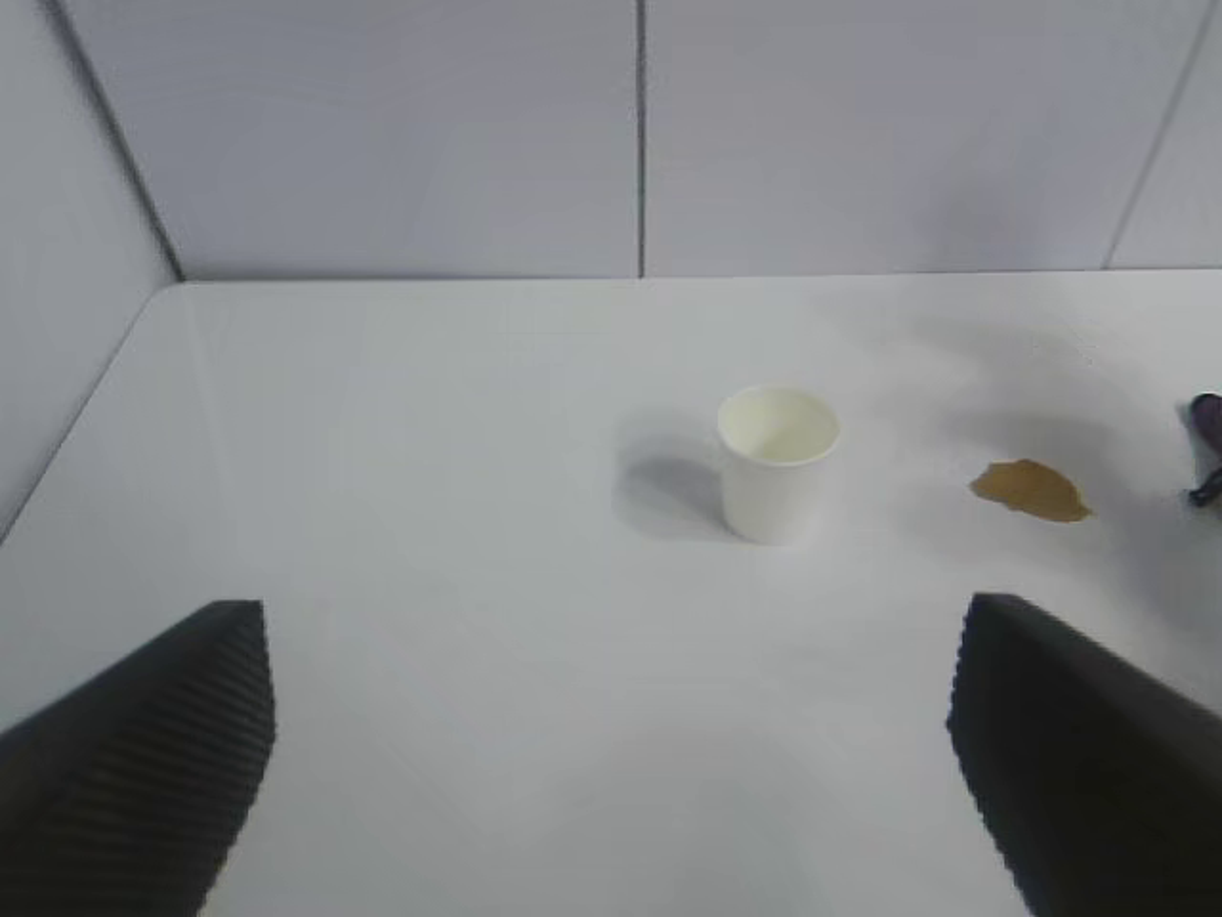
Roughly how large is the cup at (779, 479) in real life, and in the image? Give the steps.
True span: about 9.6 cm
Edge pixels: (779, 388), (779, 543)
Apparent span = 543 - 388 = 155 px
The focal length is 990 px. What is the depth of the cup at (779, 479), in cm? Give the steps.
Depth = focal length * true span / apparent span = 990 * 9.6 / 155 = 61.3 cm
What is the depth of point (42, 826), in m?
0.077
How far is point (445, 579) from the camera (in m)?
0.602
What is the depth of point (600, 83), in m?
0.747
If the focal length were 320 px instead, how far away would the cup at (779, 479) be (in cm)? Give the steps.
Depth = focal length * true span / apparent span = 320 * 9.6 / 155 = 19.8 cm
